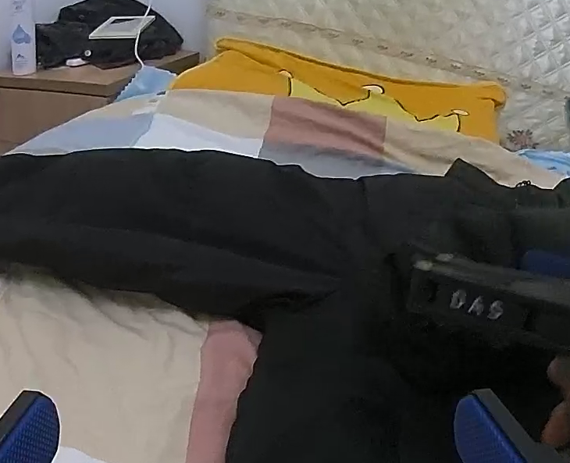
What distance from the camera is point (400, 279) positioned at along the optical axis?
1.042 ft

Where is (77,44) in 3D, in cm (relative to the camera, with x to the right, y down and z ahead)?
(-50.2, -46.7, 103.9)

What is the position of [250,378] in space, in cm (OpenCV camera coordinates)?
(-2.2, 9.4, 29.6)

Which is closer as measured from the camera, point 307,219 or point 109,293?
point 109,293

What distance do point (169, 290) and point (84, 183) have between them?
0.482 feet

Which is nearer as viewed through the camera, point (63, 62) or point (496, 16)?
point (496, 16)

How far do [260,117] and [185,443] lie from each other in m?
0.568

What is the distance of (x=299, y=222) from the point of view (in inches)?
17.13

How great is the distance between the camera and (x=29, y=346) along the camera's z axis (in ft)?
1.043

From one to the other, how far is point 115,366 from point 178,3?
1.164m

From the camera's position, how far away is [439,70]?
3.211 ft

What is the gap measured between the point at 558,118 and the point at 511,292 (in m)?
0.979

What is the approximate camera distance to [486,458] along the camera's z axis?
0.090 meters

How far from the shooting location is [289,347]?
0.327 metres

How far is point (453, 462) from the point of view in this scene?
24.2cm

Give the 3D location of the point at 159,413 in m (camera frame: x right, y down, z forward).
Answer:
(-0.081, 0.119, 0.290)

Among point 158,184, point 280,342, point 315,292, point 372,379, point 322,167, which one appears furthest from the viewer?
point 322,167

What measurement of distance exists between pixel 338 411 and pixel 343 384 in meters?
0.026

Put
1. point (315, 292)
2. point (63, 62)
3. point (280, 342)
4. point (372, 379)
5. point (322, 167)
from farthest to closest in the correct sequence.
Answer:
point (63, 62)
point (322, 167)
point (315, 292)
point (280, 342)
point (372, 379)

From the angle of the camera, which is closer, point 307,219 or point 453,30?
point 307,219

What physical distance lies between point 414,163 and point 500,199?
17.0 cm

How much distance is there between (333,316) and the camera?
35.7 cm

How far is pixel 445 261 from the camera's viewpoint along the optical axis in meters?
0.208
